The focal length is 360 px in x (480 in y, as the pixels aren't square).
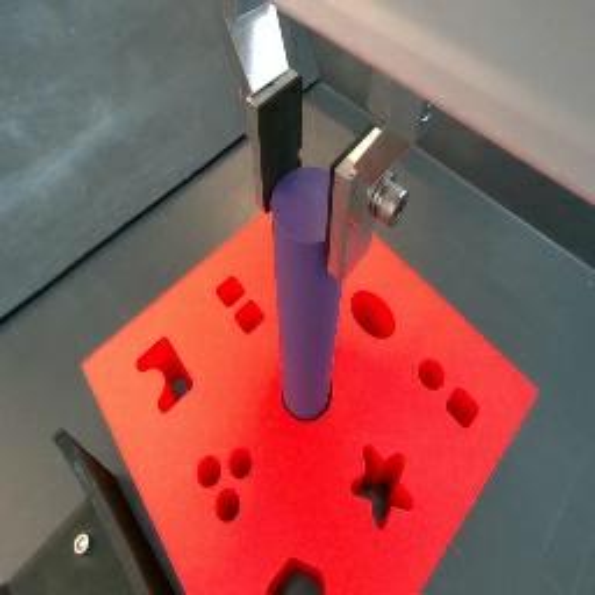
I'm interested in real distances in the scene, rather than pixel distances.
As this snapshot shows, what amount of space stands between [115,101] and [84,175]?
0.069 m

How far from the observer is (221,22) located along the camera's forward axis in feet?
0.389

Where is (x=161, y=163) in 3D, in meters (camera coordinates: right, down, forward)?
(-0.145, -0.112, 0.404)

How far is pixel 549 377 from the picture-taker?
306mm

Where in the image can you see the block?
[221, 396]

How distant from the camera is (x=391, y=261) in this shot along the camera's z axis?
299 mm

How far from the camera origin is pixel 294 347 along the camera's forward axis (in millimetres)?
187

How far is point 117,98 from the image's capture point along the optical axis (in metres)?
0.384

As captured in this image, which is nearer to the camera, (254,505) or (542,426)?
(254,505)

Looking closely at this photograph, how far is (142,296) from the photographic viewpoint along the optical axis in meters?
0.348

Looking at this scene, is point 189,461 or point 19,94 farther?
point 19,94

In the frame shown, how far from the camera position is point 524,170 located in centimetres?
36.0

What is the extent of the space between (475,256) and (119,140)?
381 mm

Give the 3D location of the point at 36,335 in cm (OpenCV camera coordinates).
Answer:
(-23.5, 2.7, 33.1)

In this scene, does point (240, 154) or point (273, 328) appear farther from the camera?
point (240, 154)

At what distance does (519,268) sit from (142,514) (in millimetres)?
374

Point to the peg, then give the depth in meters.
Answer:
[307, 303], 0.161 meters

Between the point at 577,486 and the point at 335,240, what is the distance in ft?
0.886

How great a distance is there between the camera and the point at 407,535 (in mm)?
209
